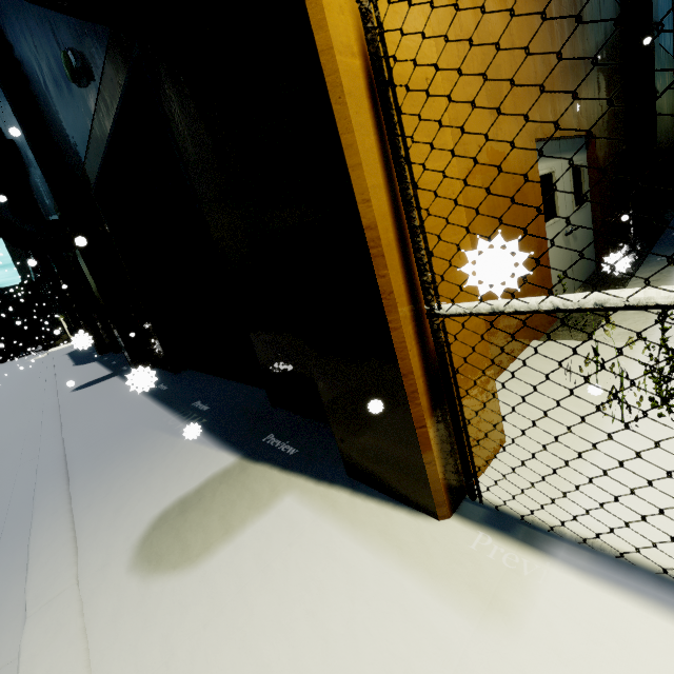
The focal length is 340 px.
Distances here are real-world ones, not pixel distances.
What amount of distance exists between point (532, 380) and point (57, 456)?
22.3 feet

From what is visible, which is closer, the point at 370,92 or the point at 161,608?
the point at 370,92

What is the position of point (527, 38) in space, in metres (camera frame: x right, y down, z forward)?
(2.33, -3.65, 4.12)

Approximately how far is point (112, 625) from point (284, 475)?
58.8 inches

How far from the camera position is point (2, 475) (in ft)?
19.8

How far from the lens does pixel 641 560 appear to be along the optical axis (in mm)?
1673

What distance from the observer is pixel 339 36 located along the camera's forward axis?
5.08 ft

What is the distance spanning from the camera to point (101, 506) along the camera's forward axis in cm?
359

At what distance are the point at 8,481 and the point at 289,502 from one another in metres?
5.96

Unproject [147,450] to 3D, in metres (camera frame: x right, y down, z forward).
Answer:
(-2.58, 1.55, 4.60)

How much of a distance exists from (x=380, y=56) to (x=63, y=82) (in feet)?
24.4

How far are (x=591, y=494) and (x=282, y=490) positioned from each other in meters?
2.27

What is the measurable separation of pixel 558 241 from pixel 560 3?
3355 mm

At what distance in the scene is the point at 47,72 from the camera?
6.45m

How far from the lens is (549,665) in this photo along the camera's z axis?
1.41 meters

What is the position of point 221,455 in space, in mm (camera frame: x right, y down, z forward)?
(-1323, 1359, 3865)

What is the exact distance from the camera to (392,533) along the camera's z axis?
2230mm

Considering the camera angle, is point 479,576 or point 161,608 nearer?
point 479,576

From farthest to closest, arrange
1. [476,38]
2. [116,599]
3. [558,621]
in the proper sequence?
[476,38] → [116,599] → [558,621]

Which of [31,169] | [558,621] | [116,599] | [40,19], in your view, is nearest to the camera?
[558,621]

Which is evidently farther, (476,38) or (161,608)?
(476,38)

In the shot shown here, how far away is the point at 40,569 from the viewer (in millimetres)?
2844

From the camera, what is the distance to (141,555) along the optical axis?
2.70 meters
